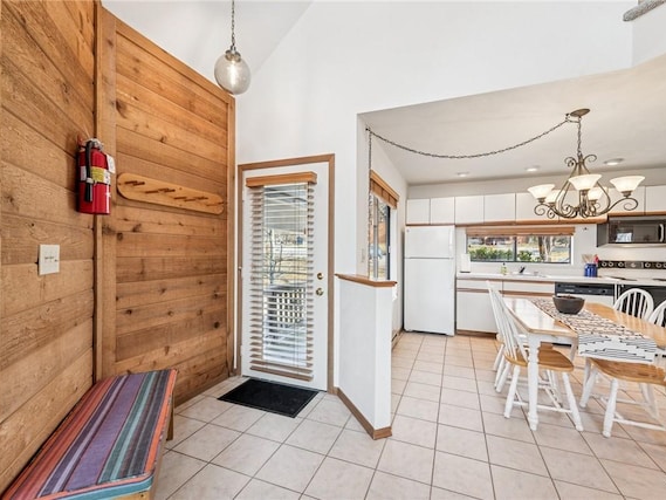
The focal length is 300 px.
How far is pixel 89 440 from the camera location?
4.24 ft

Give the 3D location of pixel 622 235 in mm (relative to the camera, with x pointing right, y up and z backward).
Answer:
(4025, 196, -4153)

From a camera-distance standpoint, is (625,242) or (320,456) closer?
(320,456)

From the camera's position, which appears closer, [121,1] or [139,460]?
[139,460]

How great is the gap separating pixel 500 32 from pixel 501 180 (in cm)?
320

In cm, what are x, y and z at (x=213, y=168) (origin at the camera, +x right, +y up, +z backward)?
(-112, 77, -284)

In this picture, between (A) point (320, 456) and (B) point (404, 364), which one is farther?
(B) point (404, 364)

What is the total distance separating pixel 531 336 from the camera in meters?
2.23

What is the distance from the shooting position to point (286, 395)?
269 centimetres

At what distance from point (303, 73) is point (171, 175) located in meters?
1.56

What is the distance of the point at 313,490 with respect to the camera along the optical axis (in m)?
1.63

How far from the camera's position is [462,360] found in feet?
11.9

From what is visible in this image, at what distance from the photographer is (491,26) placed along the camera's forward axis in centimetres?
230

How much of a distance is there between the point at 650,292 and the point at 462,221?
2.38 m

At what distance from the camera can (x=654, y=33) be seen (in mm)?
1916

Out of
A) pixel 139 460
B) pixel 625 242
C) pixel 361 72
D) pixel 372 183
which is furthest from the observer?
pixel 625 242

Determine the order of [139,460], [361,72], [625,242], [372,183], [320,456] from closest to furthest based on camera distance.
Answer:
[139,460] < [320,456] < [361,72] < [372,183] < [625,242]

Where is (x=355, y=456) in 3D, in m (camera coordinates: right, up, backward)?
(0.14, -1.30, -1.91)

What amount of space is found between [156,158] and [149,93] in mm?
476

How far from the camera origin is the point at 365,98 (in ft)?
8.73

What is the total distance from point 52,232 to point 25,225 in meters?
0.23

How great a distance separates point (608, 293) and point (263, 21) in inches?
204

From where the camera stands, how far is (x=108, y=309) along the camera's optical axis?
1.98m
